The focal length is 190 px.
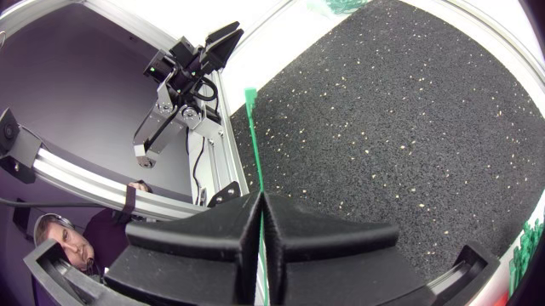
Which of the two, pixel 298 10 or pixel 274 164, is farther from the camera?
pixel 298 10

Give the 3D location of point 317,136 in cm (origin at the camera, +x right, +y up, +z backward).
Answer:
(9.6, 1.3, -34.3)

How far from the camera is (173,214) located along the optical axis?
0.829ft

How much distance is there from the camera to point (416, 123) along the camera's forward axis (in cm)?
22.8

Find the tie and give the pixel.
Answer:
(253, 140)

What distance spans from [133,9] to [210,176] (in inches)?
27.51

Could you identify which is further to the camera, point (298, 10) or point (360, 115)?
point (298, 10)

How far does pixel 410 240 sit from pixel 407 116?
0.186 m

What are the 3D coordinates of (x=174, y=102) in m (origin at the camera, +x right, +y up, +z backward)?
(-0.204, 0.093, -0.398)

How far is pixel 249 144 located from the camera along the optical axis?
1.486 feet

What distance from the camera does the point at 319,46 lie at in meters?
0.425

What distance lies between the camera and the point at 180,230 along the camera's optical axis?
40 millimetres

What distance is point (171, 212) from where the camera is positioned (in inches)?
9.94

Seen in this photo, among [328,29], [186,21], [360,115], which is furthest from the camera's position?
[186,21]

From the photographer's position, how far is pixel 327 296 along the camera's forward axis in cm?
2.8

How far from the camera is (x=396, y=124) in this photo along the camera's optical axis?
0.825 ft

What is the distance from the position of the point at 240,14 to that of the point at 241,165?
0.620 metres

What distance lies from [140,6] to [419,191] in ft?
3.159
